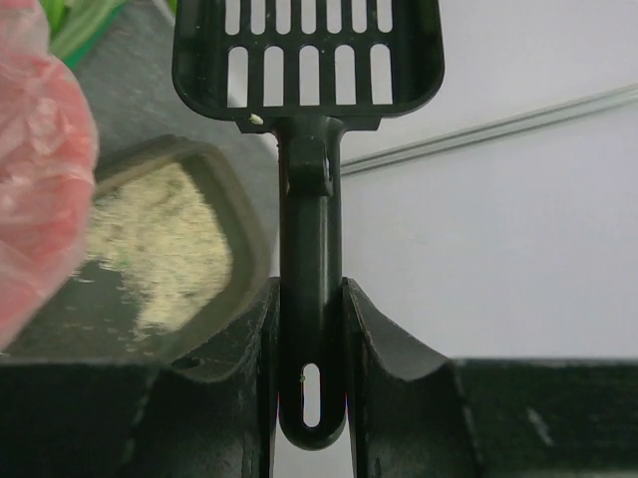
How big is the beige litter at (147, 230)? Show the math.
Real size ≈ 20.7 cm
Edges: (119, 187), (199, 310)
Size in the image = sqrt((199 - 119)^2 + (310 - 187)^2) = 147 px
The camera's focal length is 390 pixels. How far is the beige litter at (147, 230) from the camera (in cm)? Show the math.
Distance = focal length * real size / size in the image = 390 * 20.7 / 147 = 54.9 cm
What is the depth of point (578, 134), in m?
0.664
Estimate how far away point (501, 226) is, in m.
0.643
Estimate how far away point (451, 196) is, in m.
0.725
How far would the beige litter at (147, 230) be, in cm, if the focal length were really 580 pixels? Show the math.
Distance = focal length * real size / size in the image = 580 * 20.7 / 147 = 81.7 cm
